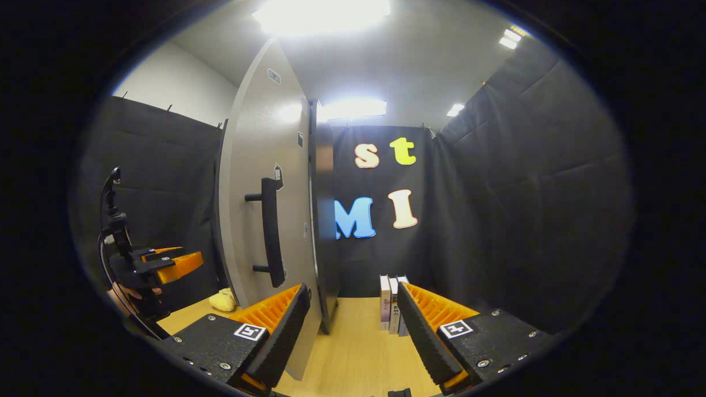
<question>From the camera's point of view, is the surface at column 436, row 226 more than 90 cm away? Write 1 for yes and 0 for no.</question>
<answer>0</answer>
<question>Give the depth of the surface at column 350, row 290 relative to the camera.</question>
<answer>Looks like 38 cm.</answer>
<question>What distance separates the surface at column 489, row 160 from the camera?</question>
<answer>25 cm, roughly.</answer>
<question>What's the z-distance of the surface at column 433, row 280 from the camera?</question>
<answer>35 cm, roughly.</answer>
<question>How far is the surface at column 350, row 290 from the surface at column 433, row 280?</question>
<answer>It comes to 19 cm.</answer>
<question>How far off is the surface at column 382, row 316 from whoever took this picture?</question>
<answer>Depth: 19 cm.</answer>
